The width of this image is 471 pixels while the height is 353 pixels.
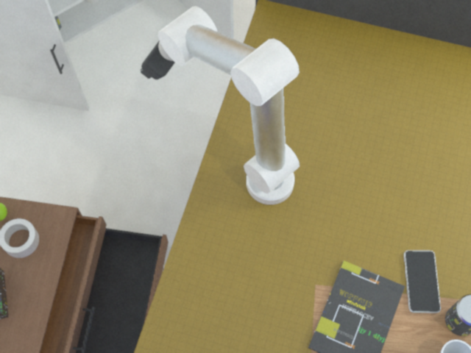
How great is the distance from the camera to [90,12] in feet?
10.03

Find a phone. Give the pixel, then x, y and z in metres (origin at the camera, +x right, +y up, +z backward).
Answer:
[422, 282], at (0.452, -0.256, -1.714)

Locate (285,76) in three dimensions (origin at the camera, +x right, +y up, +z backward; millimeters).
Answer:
(98, 196, -1391)

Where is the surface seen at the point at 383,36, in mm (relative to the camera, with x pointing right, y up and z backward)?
(423, 402, -2028)

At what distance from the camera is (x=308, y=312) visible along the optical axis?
5.557 ft

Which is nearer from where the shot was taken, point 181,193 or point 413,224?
point 413,224

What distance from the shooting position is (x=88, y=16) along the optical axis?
3.05 metres

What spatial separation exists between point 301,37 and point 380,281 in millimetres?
742

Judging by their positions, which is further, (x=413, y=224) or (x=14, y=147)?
(x=14, y=147)

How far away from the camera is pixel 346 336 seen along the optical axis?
1.66m

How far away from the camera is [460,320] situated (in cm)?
158.2

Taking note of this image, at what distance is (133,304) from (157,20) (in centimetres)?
134.8

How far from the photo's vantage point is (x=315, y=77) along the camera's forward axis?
77.61 inches

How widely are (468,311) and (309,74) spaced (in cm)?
77.4

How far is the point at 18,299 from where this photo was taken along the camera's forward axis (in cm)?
209.3

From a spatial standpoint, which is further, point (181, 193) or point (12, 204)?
point (181, 193)

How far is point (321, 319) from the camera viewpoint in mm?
1674

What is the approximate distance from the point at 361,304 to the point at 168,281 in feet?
1.54
